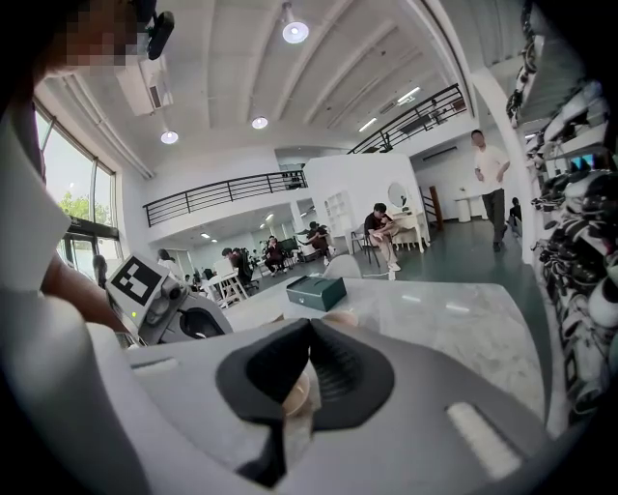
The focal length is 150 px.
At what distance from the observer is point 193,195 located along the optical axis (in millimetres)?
4220

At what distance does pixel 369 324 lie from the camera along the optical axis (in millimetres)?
384

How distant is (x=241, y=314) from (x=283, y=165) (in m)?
7.047

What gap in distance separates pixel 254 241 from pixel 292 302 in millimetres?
7180

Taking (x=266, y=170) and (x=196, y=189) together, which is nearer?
(x=196, y=189)

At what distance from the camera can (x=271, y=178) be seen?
17.695 feet

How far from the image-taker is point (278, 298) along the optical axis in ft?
2.628

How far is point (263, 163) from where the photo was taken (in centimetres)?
528.6

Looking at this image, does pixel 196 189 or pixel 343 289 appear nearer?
pixel 343 289

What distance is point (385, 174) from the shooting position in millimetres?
3157

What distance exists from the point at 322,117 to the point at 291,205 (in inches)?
188.41

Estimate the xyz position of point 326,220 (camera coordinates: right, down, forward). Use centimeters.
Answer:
(64.3, -93.9, 543.2)

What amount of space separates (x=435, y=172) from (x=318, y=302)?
582.3 centimetres

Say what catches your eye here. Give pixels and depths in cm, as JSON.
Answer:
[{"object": "dark green box", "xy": [316, 291], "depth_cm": 57.6}]

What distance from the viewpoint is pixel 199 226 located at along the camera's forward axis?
4505 mm

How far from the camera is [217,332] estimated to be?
191 millimetres

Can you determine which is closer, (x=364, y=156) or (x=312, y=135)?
(x=364, y=156)

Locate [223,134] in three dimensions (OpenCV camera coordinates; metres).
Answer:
(-3.503, -4.502, 4.554)
